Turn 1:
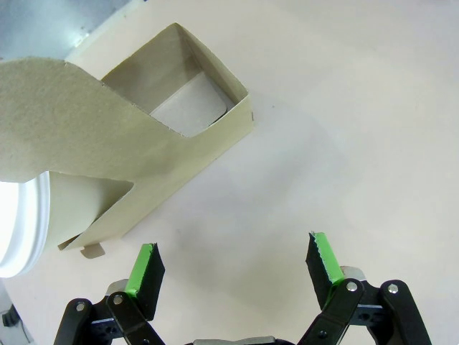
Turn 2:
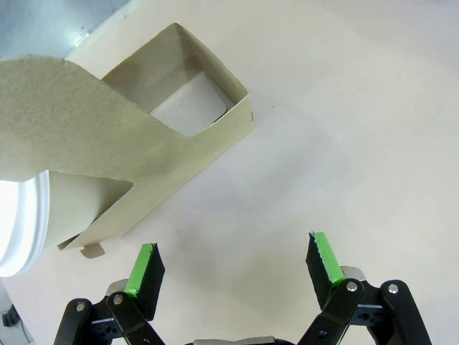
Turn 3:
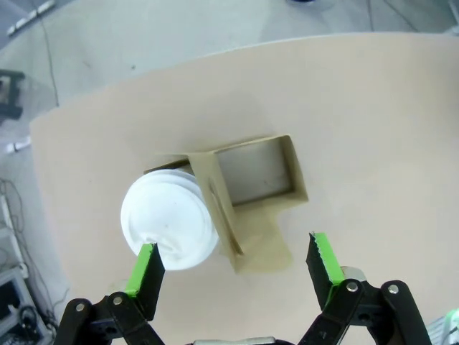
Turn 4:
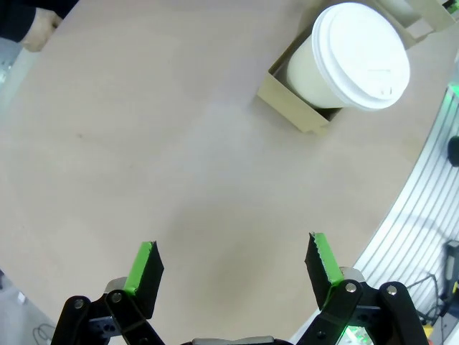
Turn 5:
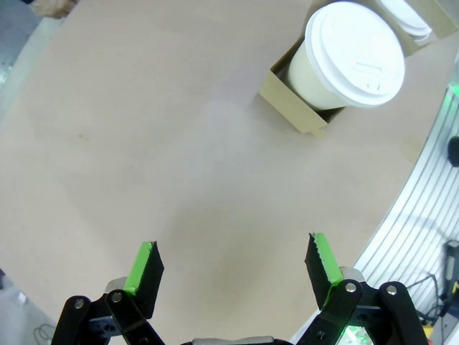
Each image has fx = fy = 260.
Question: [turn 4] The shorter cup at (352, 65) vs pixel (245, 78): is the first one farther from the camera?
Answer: Nope.

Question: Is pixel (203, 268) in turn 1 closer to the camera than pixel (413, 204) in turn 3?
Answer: Yep.

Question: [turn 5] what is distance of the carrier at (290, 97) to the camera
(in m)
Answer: 0.262 meters.

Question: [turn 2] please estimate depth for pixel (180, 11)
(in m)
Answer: 0.270 meters.

